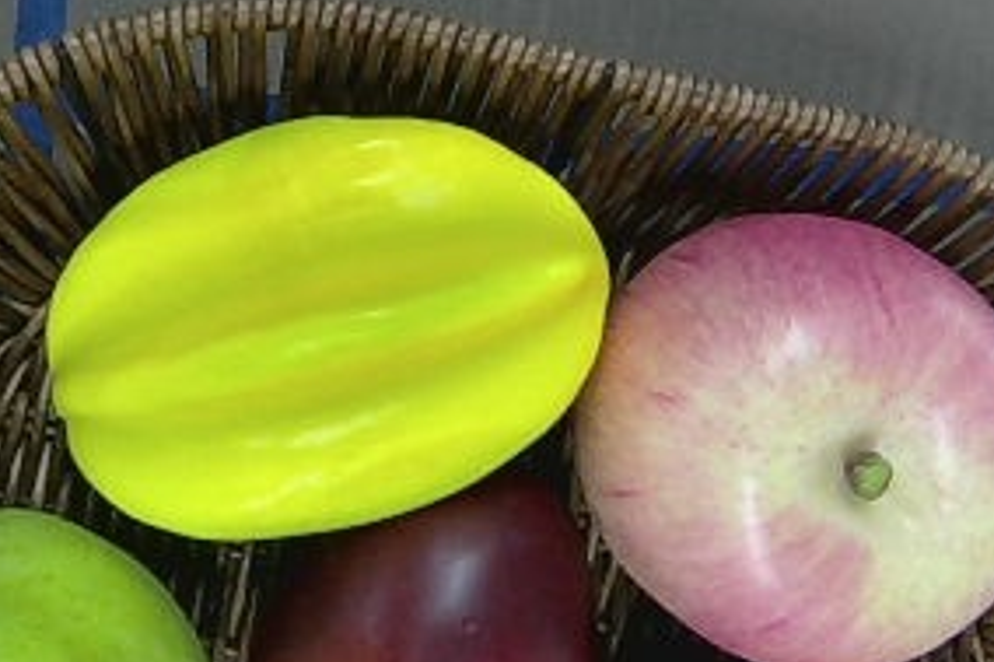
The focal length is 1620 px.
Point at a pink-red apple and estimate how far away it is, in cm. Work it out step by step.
Position in the image: (813, 415)
Edges: (640, 269), (982, 611)
Apparent span = √((982 - 640)² + (611 - 269)²) = 484 px
True span ≈ 8.3 cm
Distance = focal length × true span / apparent span = 1620 × 8.3 / 484 = 27.8 cm
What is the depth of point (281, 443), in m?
0.274
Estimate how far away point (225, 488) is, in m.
0.277
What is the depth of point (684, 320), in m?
0.282
